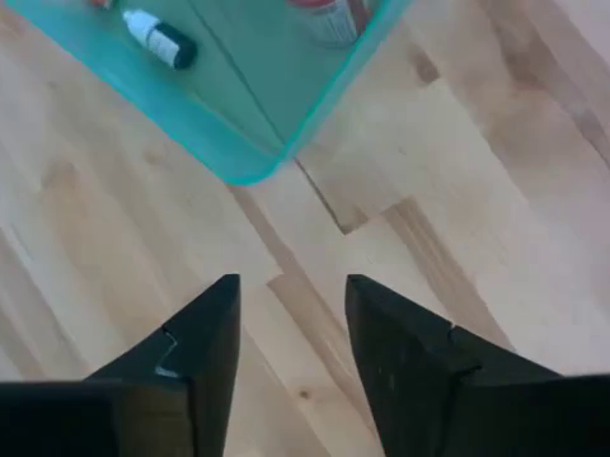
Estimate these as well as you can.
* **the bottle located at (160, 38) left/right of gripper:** left
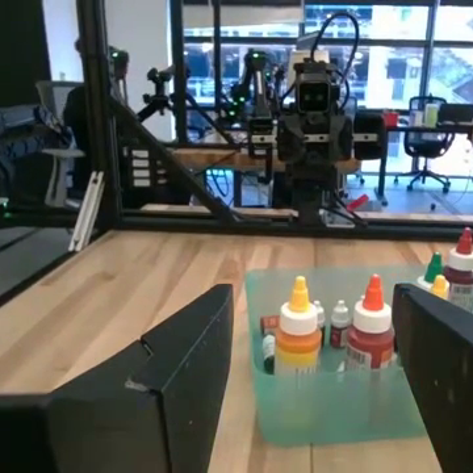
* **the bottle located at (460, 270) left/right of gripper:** right
